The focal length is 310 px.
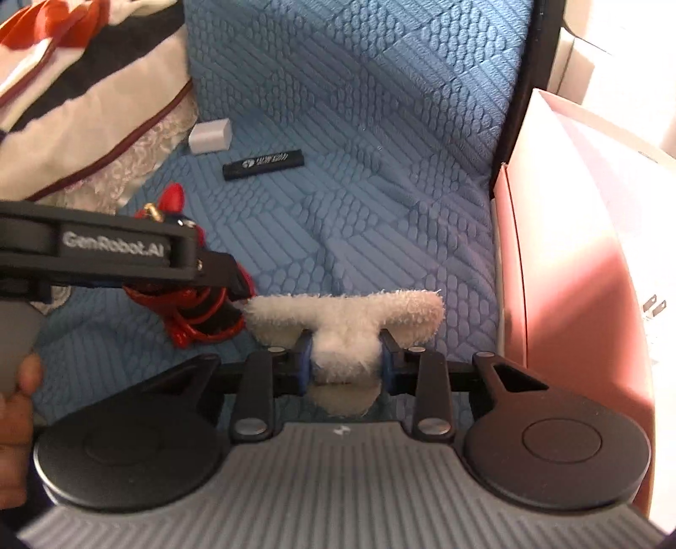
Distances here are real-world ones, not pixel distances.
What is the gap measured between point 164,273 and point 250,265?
13.1 centimetres

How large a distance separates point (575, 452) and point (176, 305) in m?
0.191

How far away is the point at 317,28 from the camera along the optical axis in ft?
0.802

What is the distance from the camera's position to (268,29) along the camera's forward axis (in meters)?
0.252

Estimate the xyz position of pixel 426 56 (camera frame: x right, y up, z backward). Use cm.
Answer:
(7.7, 18.7, -23.5)

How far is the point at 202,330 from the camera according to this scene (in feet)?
0.615

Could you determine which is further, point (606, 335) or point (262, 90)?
point (262, 90)

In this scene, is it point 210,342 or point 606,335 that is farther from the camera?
point 210,342

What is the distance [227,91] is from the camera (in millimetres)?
311

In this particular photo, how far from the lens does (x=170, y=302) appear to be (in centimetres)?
15.8

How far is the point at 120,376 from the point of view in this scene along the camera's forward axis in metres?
0.170

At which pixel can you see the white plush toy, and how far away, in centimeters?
(347, 313), 13.6 centimeters

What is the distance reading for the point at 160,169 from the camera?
304 millimetres

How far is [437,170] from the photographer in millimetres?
300

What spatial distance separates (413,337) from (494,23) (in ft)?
0.847

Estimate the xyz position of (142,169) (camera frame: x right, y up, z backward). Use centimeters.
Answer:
(-22.2, 10.2, -28.5)

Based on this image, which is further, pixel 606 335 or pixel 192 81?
pixel 192 81

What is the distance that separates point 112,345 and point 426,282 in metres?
0.243
